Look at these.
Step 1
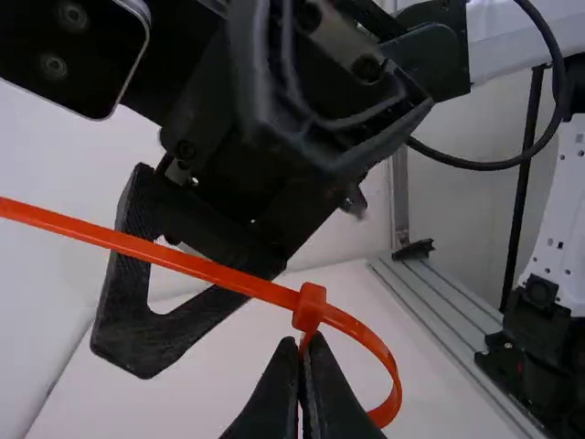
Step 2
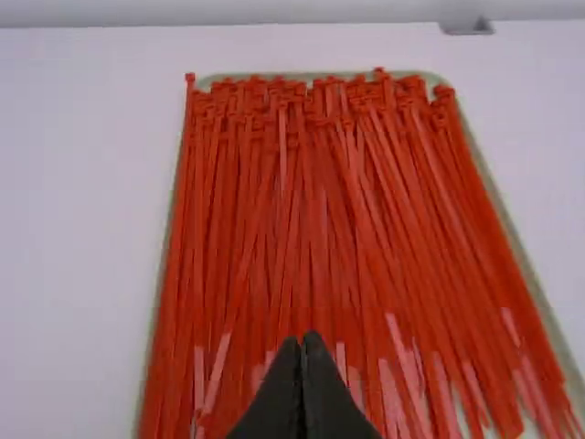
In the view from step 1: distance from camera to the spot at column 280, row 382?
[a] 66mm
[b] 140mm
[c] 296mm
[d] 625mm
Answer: a
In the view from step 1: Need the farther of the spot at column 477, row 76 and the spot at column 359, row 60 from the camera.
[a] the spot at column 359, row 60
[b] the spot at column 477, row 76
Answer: b
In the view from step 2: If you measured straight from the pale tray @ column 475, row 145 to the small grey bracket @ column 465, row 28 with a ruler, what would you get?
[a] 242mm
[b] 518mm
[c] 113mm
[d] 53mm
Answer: a
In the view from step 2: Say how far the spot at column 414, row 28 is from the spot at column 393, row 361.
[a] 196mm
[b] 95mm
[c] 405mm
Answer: c
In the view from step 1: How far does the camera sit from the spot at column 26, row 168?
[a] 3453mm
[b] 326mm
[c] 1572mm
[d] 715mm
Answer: d
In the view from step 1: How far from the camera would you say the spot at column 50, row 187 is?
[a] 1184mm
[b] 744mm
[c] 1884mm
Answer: b
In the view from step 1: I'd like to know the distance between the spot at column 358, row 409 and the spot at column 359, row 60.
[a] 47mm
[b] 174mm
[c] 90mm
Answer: c
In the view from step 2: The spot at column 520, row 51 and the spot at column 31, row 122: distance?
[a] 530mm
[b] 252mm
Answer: a
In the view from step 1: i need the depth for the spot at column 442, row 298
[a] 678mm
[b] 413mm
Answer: a
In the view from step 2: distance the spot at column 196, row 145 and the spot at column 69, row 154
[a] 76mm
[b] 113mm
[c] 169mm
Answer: b
